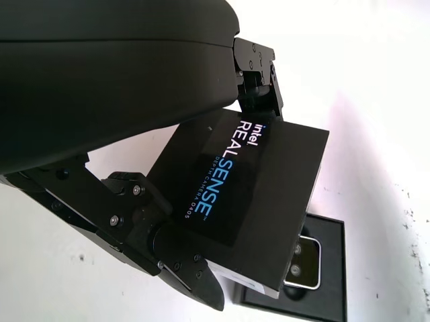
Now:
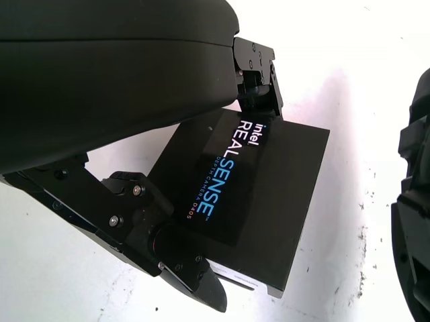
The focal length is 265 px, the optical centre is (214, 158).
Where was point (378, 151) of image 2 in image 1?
[405, 171]
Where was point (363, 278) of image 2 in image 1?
[427, 294]
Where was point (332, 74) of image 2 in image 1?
[346, 109]
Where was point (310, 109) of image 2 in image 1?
[336, 145]
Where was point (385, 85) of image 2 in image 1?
[394, 109]
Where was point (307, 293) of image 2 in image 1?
[382, 318]
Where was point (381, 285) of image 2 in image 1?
out of view
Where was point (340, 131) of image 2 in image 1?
[368, 159]
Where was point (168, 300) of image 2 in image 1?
out of view
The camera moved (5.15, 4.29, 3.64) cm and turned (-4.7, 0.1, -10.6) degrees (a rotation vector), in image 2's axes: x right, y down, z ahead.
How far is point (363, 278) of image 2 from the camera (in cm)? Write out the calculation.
Match in image 1: (427, 294)
Lens distortion: small
Without the rotation = (427, 294) rotated by (4.7, -0.1, 10.6) degrees = (392, 302)
Parallax in x = 392 - 363 = 29 px
Pixels from centre = 392 - 214 = 178 px
Depth = (focal length * move right - pixels from centre * move ahead) / parallax = (265 * 5.15 - 178 * 3.64) / 29 = (1364.75 - 647.92) / 29 = 716.83 / 29 = 24.7 cm
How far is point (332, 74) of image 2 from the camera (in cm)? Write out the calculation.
Match in image 1: (346, 109)
Lens distortion: small
Without the rotation = (346, 109) rotated by (4.7, -0.1, 10.6) degrees = (356, 112)
Parallax in y = 112 - 74 = 38 px
Pixels from centre = 112 - 158 = -46 px
Depth = (focal length * move down - pixels from centre * move ahead) / parallax = (265 * 4.29 - (-46) * 3.64) / 38 = (1136.85 - (-167.44)) / 38 = 1304.29 / 38 = 34.3 cm
